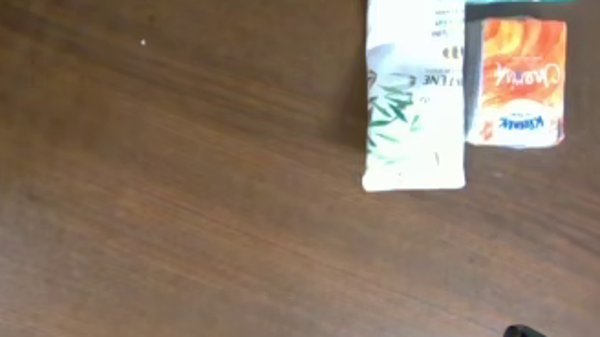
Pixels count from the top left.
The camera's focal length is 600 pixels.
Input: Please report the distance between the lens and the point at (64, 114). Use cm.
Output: 35.8 centimetres
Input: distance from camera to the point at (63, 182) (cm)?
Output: 36.1 centimetres
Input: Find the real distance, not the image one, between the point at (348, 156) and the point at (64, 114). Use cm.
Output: 18.2 centimetres
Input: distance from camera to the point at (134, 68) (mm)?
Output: 362 millimetres
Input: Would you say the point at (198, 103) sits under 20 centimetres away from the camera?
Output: no
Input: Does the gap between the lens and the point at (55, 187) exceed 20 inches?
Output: no
